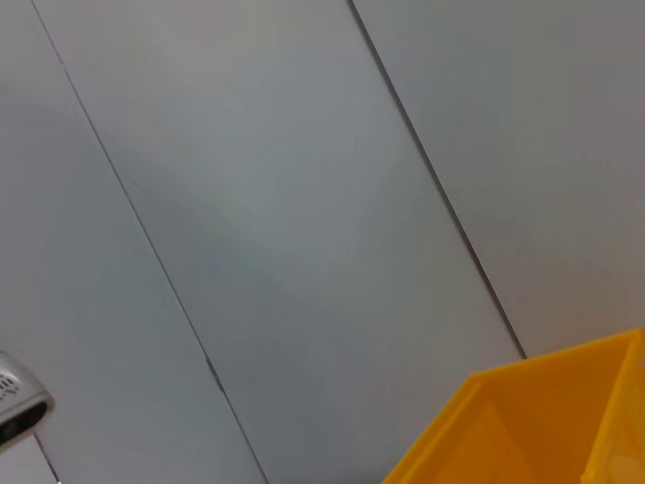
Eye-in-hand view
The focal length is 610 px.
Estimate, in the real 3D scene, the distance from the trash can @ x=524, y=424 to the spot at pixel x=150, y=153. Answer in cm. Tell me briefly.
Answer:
About 49.5 cm apart.
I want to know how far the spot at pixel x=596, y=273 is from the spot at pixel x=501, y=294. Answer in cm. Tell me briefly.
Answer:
About 8.2 cm.
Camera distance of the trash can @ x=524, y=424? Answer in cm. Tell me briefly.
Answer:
Roughly 49.6 cm from the viewpoint.
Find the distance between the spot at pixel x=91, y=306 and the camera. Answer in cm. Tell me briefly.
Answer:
83.9 cm, roughly.
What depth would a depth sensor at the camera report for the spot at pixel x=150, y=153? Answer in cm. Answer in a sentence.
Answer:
The depth is 71.7 cm.
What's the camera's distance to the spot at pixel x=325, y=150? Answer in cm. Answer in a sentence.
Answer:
It's about 60.5 cm away.
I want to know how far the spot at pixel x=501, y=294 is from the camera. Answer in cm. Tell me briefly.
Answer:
Close to 55.3 cm.
